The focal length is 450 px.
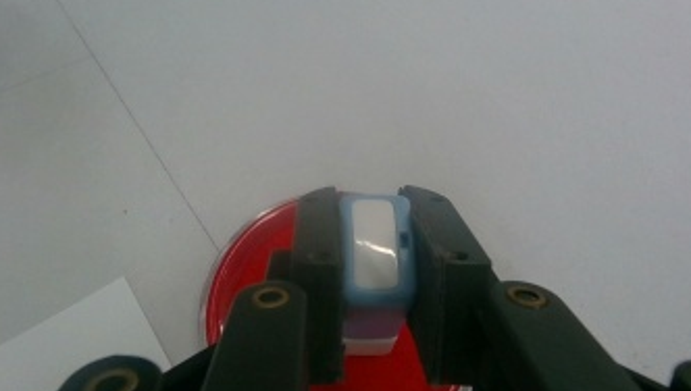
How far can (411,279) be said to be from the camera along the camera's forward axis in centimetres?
8.5

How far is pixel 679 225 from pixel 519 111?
0.235ft

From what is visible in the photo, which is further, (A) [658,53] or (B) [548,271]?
(A) [658,53]

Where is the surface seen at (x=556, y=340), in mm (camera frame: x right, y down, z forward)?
(28, 19, 61)

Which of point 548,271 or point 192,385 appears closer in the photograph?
point 192,385

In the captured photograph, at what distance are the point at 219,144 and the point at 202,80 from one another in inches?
1.39

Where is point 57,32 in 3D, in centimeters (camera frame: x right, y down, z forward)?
(-12.8, -7.3, 19.7)

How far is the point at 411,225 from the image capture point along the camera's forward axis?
0.089 metres

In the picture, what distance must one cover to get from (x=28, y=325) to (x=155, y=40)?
0.127 meters

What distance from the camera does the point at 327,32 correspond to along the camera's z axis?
209 mm

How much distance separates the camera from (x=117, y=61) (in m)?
0.190

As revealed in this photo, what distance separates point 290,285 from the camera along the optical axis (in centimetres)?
7.3

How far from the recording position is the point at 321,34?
20.8 centimetres

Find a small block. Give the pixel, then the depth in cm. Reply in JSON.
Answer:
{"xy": [375, 248], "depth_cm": 8.7}

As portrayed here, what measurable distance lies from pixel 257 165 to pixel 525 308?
0.120 metres

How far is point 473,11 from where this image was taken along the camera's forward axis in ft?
0.736

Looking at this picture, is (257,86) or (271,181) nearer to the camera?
(271,181)

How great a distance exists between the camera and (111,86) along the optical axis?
183 millimetres

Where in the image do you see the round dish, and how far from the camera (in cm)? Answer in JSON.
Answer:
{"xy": [240, 258], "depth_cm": 13.2}
